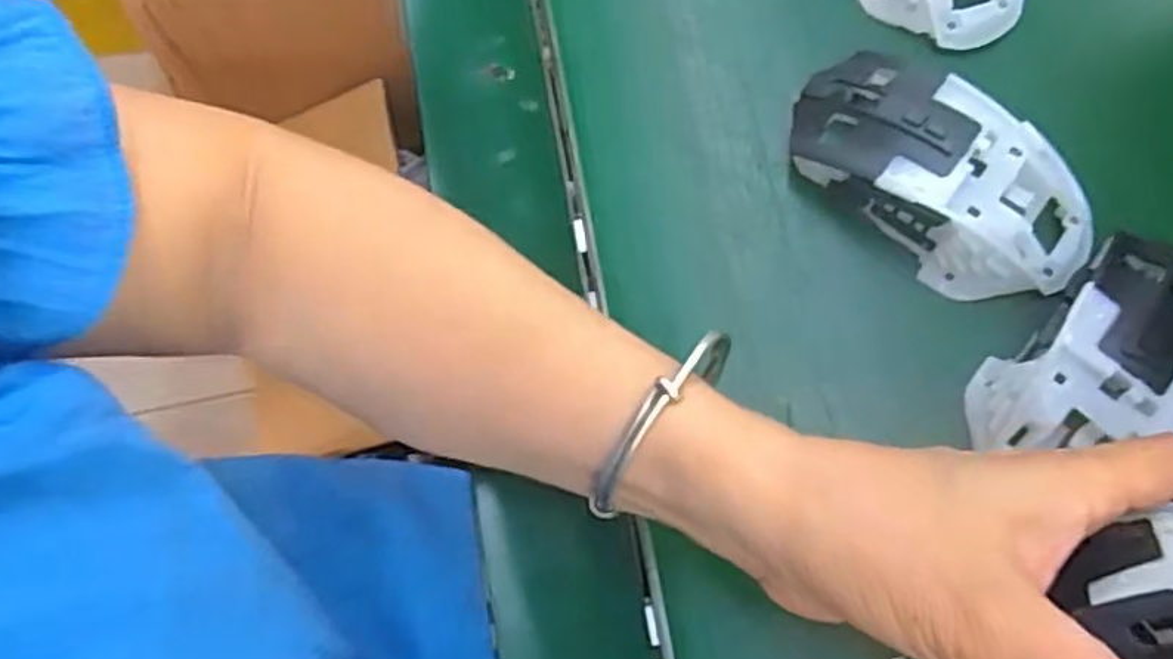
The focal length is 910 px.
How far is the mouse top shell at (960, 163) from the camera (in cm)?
33.0
